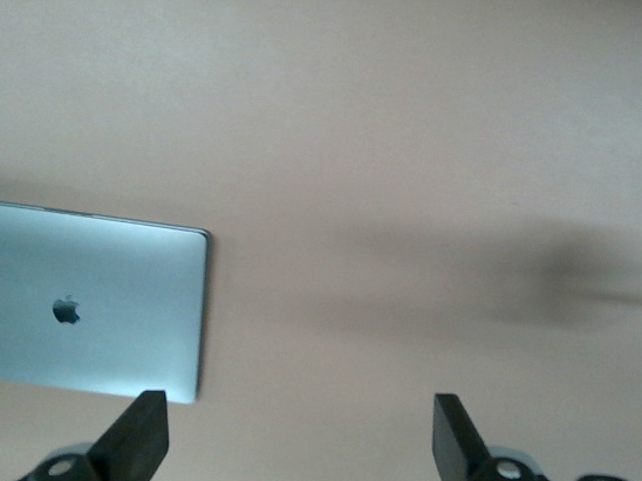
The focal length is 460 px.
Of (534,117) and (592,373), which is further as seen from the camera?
(592,373)

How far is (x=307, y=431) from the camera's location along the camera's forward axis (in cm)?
55.3

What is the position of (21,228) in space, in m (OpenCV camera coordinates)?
(-0.325, -0.013, 0.498)

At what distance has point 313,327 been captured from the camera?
0.52m

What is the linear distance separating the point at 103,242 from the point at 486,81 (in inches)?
17.40

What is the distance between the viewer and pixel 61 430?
55.7 cm

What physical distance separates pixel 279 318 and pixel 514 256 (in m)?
0.28

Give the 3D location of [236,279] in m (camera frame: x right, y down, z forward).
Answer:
(-0.095, 0.043, 0.512)

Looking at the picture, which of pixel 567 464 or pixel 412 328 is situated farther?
pixel 567 464

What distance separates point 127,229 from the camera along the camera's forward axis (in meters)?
0.49

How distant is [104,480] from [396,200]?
413mm

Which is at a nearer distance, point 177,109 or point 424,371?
point 177,109

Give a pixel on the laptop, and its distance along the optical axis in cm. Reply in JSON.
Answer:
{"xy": [74, 308], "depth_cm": 51.5}

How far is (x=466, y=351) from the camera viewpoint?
20.76 inches

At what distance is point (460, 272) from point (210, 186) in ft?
0.96

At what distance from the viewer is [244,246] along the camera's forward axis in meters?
0.50

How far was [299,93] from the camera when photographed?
46.7cm

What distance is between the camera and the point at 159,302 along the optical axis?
512mm
